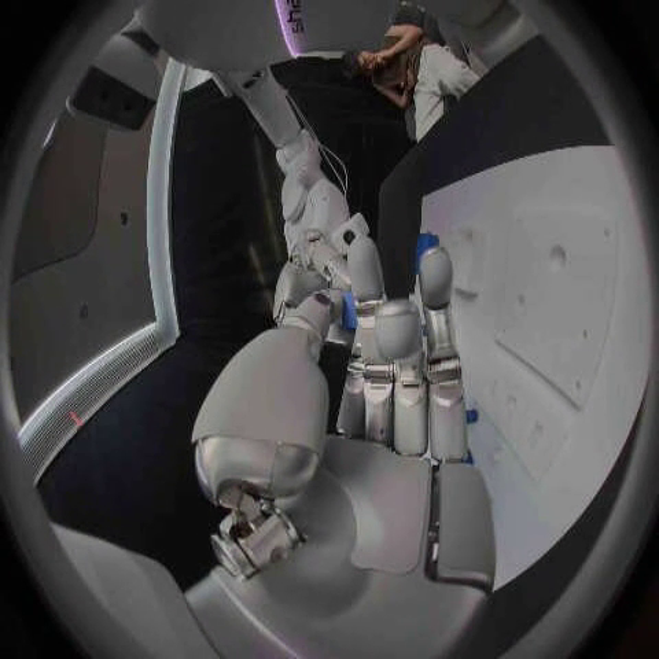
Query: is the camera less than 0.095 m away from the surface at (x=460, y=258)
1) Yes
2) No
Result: 2)
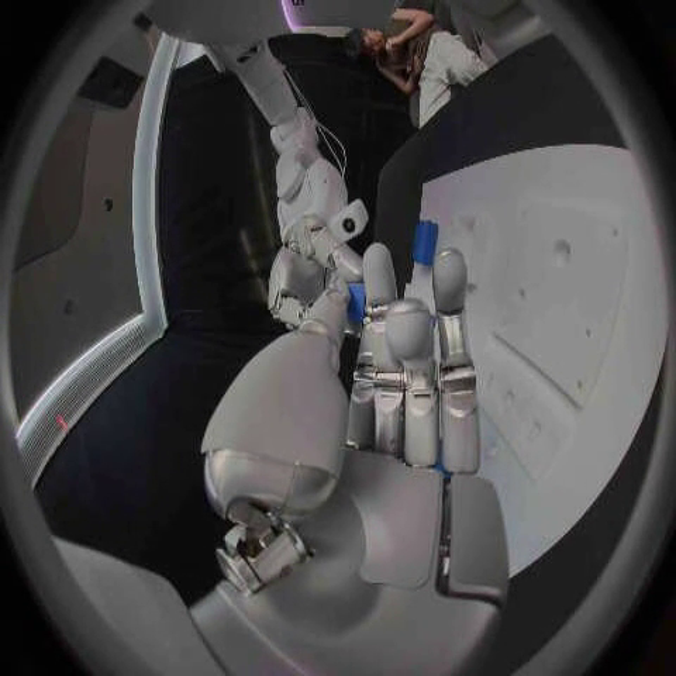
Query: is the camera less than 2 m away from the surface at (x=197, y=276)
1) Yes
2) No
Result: 1)
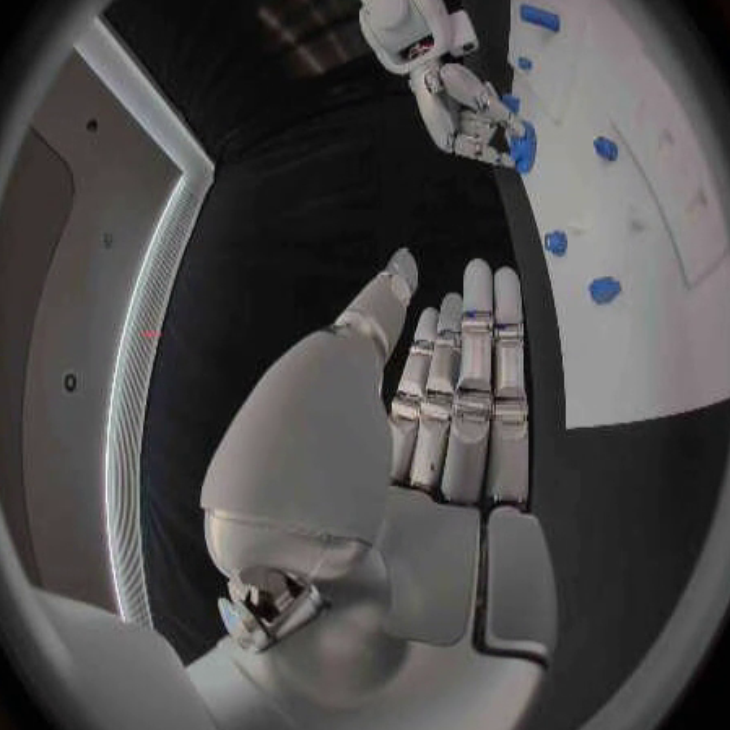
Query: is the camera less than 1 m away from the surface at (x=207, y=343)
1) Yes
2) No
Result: 1)
